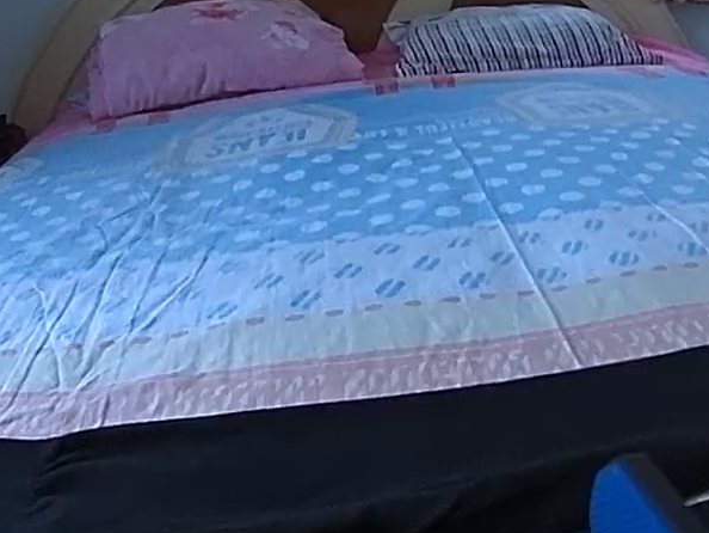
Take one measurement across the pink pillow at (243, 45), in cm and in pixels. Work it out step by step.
Physical size ~ 57.1 cm
Edges: (89, 70), (339, 31)
Apparent size = sqrt((339 - 89)**2 + (70 - 31)**2) = 253 px
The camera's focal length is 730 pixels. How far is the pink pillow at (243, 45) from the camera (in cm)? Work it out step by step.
Depth = focal length * physical size / apparent size = 730 * 57.1 / 253 = 164.8 cm
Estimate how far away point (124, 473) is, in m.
0.43
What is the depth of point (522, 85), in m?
1.39
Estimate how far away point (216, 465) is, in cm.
43.3
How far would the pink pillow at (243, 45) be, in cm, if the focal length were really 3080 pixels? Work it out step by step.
Depth = focal length * physical size / apparent size = 3080 * 57.1 / 253 = 695.1 cm
